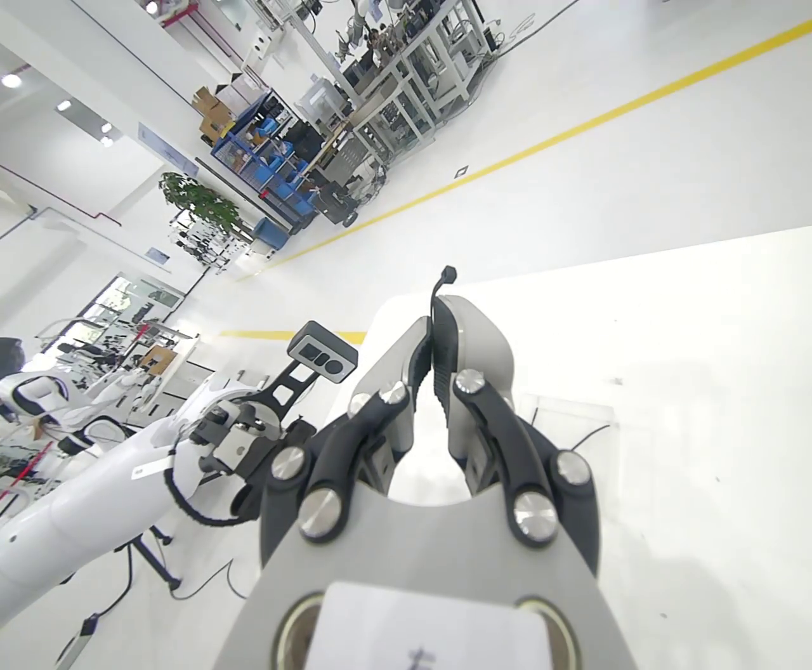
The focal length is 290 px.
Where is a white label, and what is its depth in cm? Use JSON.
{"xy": [436, 624], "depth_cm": 4.4}
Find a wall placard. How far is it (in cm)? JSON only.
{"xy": [166, 150], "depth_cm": 408.1}
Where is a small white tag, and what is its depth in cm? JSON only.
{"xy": [148, 469], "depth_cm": 25.5}
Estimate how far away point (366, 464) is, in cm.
7.5
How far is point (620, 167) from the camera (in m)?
1.48
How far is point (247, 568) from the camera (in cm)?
145.1
